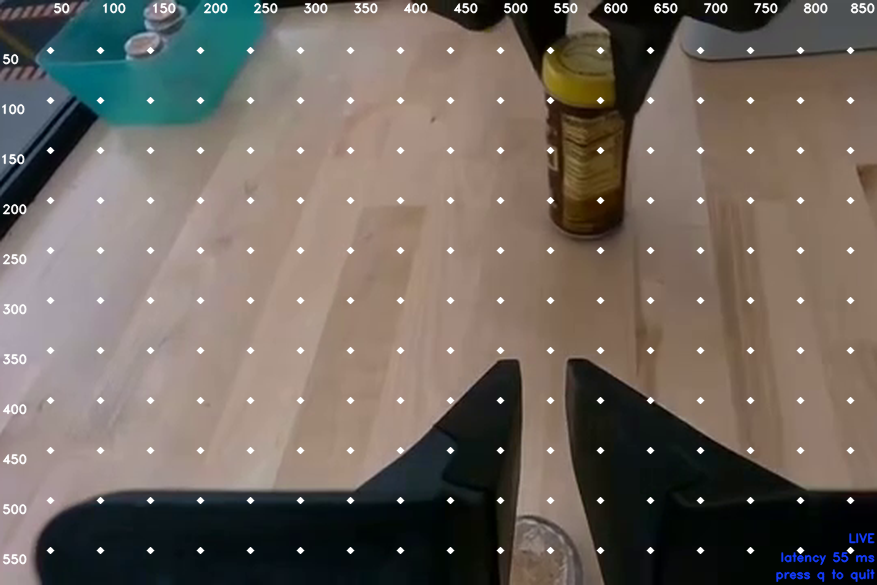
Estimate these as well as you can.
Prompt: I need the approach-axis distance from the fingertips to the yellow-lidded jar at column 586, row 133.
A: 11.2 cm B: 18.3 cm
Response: B

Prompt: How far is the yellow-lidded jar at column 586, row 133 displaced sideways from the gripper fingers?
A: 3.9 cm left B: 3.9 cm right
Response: B

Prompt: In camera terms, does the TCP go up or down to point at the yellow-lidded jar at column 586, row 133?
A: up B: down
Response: A

